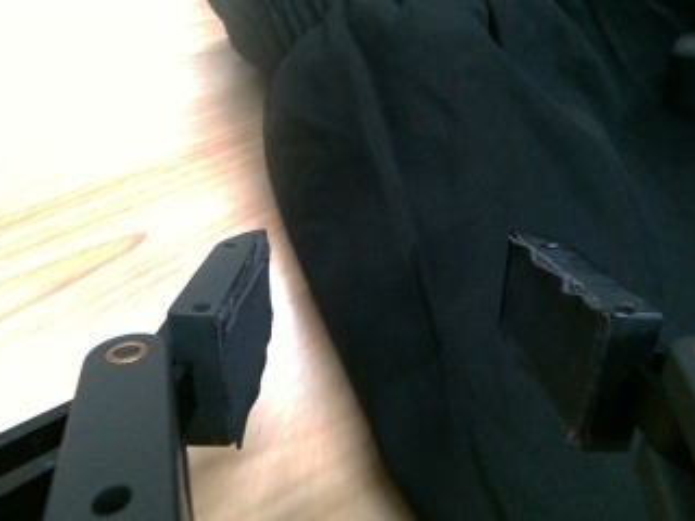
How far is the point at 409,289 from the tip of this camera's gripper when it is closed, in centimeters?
2.0

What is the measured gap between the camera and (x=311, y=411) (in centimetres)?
12.4

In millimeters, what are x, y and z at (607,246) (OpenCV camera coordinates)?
(94, -5, 171)

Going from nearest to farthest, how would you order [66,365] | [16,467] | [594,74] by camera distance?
1. [16,467]
2. [66,365]
3. [594,74]

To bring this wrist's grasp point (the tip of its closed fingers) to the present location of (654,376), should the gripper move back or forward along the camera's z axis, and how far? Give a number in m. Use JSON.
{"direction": "back", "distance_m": 0.043}

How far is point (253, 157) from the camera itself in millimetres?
152

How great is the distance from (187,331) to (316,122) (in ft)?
0.308

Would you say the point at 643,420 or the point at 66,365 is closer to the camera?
the point at 643,420

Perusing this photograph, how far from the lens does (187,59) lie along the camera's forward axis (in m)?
0.162

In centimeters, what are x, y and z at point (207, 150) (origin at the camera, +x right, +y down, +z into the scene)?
(-4.4, -3.5, 14.8)

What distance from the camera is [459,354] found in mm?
127

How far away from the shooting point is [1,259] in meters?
0.118

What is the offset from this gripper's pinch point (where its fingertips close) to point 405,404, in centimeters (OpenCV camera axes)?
(0.6, 3.3, 0.3)

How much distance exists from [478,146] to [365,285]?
7.4 cm

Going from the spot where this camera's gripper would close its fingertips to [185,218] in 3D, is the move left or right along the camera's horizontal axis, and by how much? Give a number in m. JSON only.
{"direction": "left", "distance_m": 0.056}

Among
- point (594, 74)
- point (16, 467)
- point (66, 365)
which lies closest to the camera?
point (16, 467)

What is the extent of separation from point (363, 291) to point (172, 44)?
11.2 cm

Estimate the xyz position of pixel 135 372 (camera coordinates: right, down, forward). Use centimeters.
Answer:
(-2.8, 1.5, 6.2)

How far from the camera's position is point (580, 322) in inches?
2.95

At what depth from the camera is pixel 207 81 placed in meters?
0.160

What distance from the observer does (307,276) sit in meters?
0.139

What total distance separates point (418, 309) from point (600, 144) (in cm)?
11.3

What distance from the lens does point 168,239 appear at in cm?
13.3

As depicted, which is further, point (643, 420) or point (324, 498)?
point (324, 498)

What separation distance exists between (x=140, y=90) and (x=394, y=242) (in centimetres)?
9.6

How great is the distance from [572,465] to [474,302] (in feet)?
0.160

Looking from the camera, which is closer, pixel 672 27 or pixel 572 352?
pixel 572 352
